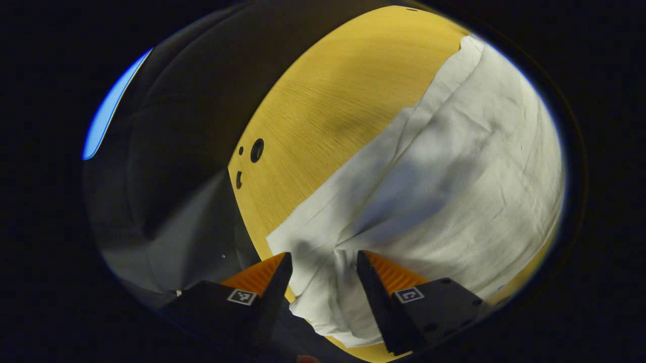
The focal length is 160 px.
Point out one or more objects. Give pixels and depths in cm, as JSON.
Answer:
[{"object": "yellow wooden table", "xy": [323, 101], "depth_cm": 20.6}]

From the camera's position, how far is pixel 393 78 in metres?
0.138

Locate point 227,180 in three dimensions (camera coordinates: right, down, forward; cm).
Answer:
(-29.5, -1.3, 44.1)

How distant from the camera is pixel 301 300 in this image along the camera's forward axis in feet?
0.547

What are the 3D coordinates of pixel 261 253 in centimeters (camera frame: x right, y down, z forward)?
(-11.1, 14.3, 25.4)

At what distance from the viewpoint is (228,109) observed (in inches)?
11.95

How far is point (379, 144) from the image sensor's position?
142 millimetres

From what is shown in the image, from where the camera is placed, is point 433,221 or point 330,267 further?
point 330,267

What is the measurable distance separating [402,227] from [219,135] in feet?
1.445

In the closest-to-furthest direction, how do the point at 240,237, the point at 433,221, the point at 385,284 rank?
the point at 385,284 < the point at 433,221 < the point at 240,237

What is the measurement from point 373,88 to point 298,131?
130mm

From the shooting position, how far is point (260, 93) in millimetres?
333

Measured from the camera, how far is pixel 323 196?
7.02 inches

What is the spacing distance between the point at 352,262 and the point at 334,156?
0.130 metres

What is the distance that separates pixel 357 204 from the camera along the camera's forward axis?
14.8cm

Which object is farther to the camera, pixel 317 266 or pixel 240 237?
pixel 240 237

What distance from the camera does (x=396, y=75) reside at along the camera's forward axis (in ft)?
0.444

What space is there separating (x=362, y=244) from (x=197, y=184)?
18.72 inches
